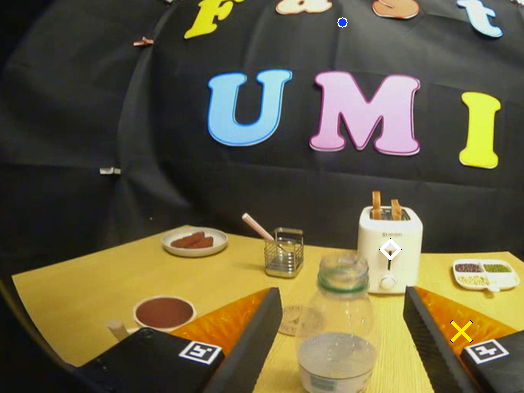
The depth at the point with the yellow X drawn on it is 6cm.
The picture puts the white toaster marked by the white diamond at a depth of 38cm.
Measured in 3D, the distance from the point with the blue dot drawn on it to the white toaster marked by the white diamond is 88cm.
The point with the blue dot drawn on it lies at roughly 68cm from the camera.
